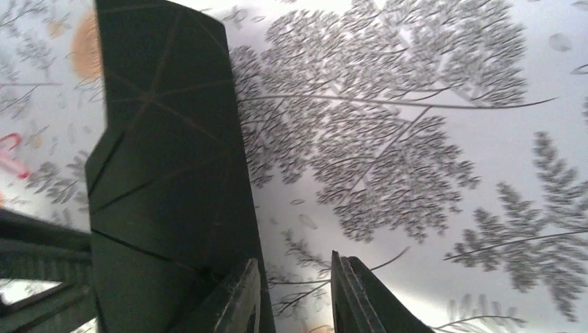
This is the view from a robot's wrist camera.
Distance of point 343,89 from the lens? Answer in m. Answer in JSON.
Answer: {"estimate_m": 0.13}
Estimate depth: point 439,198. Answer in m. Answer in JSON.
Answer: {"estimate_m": 0.11}
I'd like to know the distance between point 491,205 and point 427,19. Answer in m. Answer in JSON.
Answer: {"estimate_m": 0.08}
